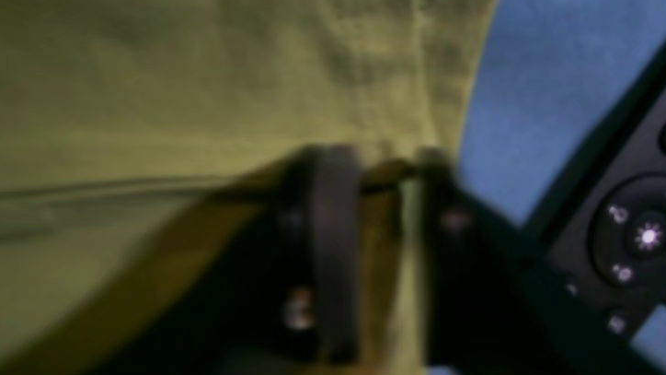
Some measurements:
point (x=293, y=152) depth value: 4.2 in.
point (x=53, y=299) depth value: 4.7 in.
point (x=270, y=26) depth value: 4.0 in.
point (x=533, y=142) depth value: 4.9 in.
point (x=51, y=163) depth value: 4.4 in.
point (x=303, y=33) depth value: 3.9 in.
